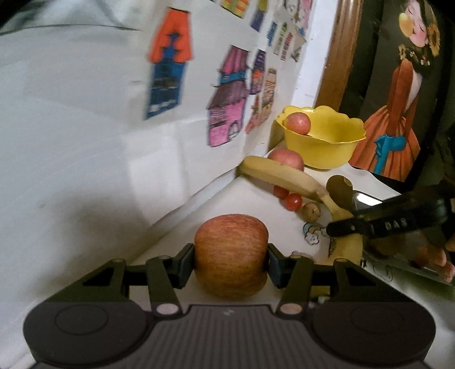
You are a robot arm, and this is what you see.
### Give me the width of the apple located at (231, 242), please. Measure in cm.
4.6 centimetres

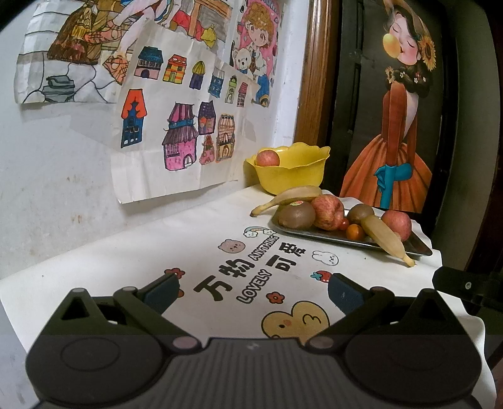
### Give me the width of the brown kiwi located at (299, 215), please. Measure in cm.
6.3 centimetres

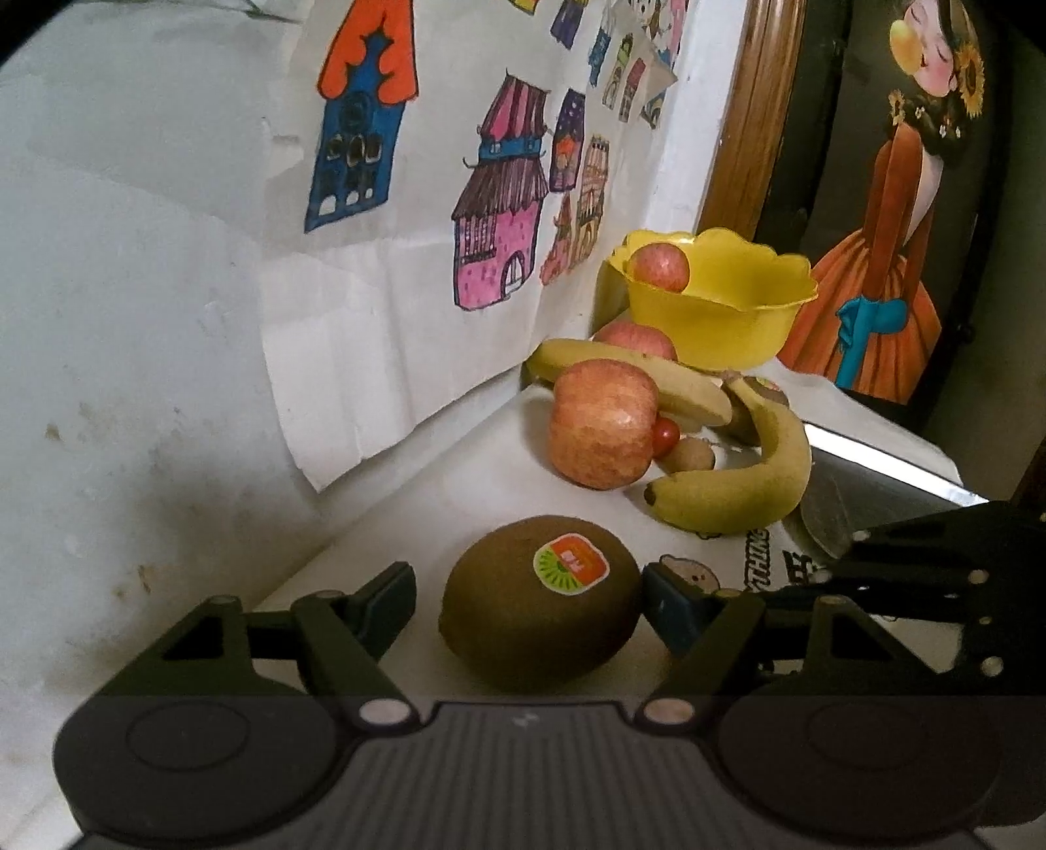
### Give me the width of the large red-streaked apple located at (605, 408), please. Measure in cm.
5.0 centimetres

